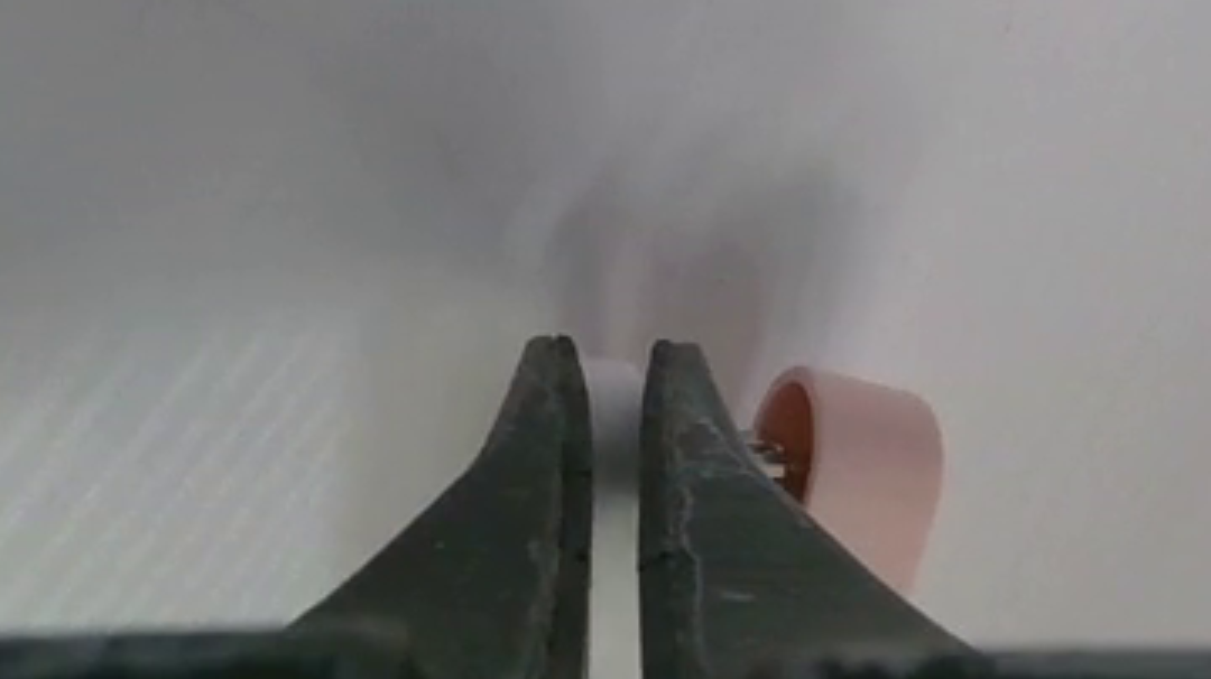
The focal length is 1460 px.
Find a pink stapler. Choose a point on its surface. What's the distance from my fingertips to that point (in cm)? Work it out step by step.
Where the fingertips would meet: at (623, 379), depth ~ 14.9 cm
Pink stapler: at (862, 462), depth ~ 15.9 cm
Forward = object depth - fingertip depth = 15.9 - 14.9 = 1.0 cm
Right of the fingertips ~ 2.6 cm
Down from the fingertips ~ 1.0 cm
Straight-line distance = sqrt(forward**2 + right**2 + down**2) = sqrt(1.0**2 + 2.6**2 + 1.0**2) = 3.0 cm
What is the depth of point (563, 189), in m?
0.163
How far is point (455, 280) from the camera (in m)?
0.159
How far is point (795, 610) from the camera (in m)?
0.081
